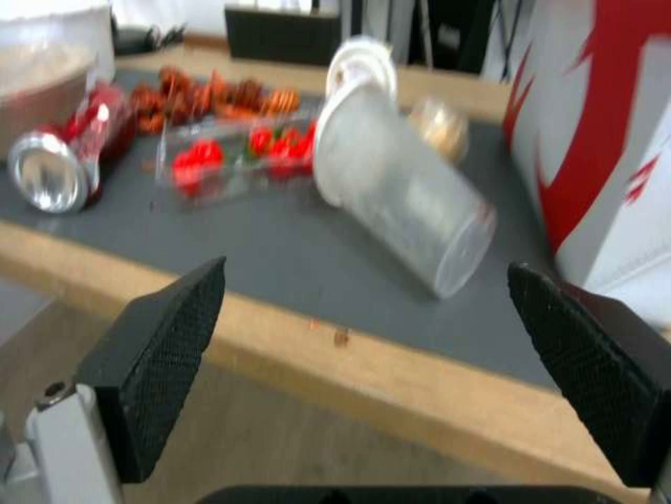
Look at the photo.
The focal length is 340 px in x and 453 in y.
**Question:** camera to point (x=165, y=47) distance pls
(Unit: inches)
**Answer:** 31.4 in

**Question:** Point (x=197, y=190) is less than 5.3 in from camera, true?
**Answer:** No

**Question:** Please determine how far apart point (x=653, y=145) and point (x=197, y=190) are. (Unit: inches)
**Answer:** 13.4 in

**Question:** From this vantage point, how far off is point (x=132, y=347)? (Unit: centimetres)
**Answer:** 7.4 cm

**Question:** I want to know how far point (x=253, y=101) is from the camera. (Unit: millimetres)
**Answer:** 481 mm

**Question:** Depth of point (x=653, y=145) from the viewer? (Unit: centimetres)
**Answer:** 18.9 cm

